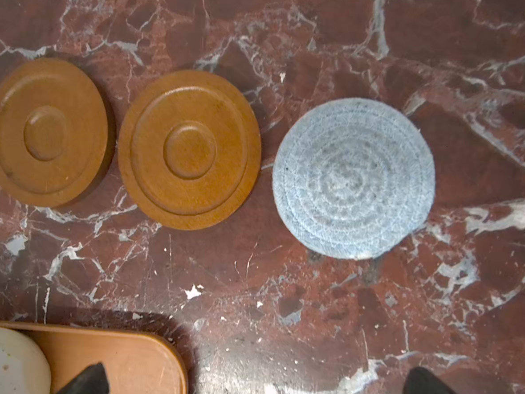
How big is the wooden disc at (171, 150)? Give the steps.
Real span ≈ 10.7 cm
Endpoints: (118, 150), (260, 150)
Span in the image = 260 − 118 = 142 px
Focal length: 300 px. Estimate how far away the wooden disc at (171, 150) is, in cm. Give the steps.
Depth = focal length × real span ÷ span in the image = 300 × 10.7 ÷ 142 = 22.6 cm
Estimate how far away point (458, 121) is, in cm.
20.6
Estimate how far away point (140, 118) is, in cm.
22.7
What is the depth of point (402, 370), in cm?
21.0
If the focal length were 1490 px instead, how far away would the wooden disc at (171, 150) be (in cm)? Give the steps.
Depth = focal length × real span ÷ span in the image = 1490 × 10.7 ÷ 142 = 112.3 cm
